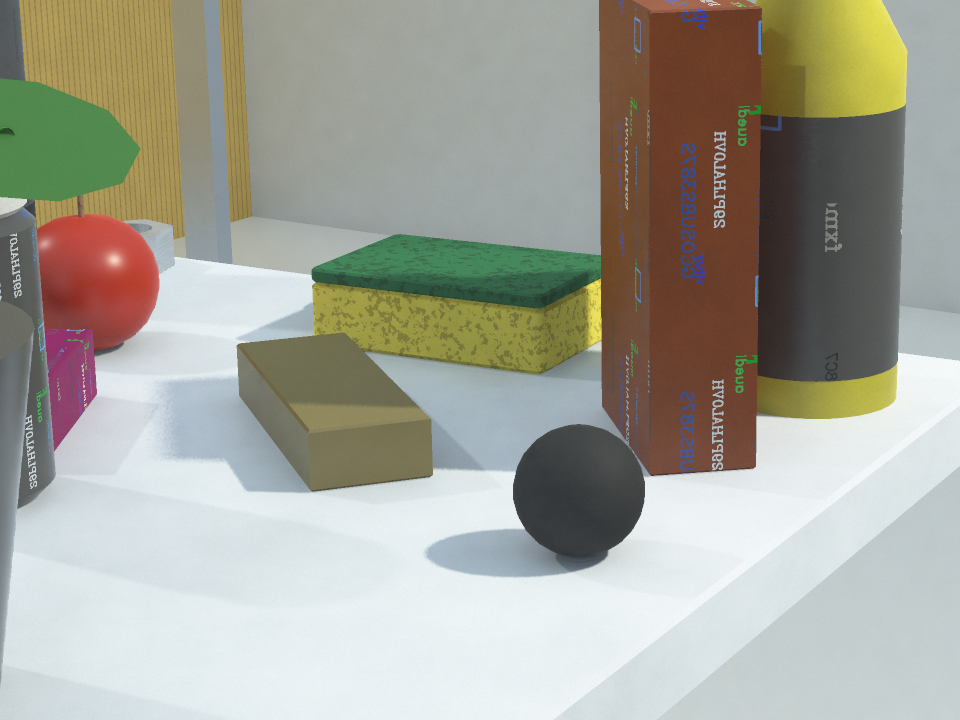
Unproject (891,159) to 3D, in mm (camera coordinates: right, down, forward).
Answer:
(155, -76, 847)

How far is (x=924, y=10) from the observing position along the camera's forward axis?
14.003 ft

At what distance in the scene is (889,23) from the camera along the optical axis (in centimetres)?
84.4

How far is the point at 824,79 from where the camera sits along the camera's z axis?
2.714ft

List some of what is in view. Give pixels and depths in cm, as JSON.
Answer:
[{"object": "block", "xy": [334, 412], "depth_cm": 80.8}, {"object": "box", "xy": [681, 229], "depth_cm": 78.0}]

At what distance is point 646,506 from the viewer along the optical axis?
77.4 cm

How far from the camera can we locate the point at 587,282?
3.127 feet

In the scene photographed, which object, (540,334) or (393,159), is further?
(393,159)

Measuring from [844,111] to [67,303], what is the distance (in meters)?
0.337

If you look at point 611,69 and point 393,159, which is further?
point 393,159

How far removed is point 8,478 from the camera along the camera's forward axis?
603 millimetres

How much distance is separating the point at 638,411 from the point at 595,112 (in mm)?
3969

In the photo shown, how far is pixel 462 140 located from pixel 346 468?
4.193m

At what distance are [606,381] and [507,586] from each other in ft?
0.591

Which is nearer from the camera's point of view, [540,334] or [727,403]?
[727,403]

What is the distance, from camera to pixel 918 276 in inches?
173.63

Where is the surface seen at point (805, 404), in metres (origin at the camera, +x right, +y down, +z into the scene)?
(0.125, 0.017, 0.863)

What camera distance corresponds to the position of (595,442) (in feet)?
2.343
